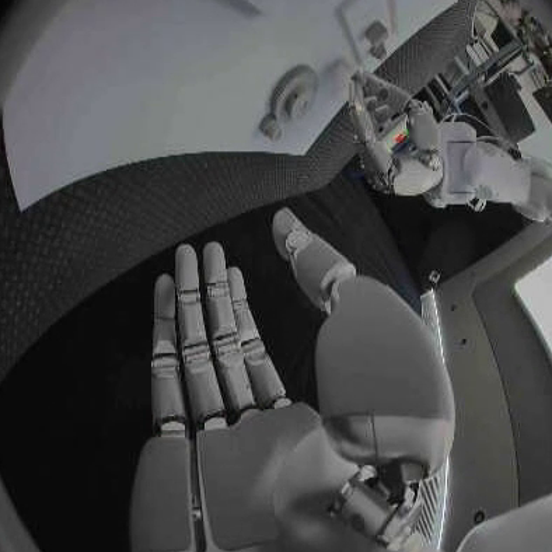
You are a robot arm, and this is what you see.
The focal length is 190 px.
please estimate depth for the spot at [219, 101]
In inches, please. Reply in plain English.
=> Approximately 5.1 inches.
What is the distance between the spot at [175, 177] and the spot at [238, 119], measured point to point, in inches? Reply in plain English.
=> About 3.0 inches apart.
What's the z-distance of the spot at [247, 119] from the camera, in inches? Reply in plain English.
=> I'd estimate 6.7 inches.
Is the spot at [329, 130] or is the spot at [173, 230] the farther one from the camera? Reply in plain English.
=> The spot at [329, 130], it's more distant.
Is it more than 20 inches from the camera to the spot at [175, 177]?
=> No
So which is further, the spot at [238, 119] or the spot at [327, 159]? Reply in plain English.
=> The spot at [327, 159], by depth.
